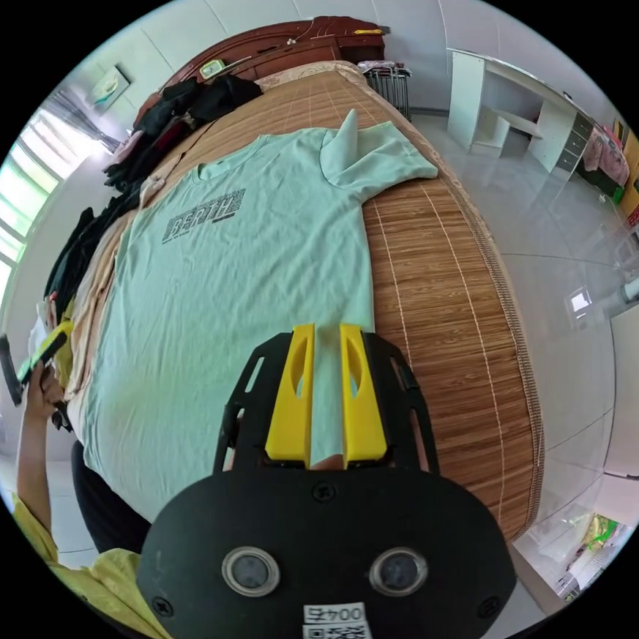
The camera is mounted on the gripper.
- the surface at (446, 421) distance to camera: 13.4 centimetres
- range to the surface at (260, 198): 30.2 centimetres
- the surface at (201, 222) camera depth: 33.0 centimetres
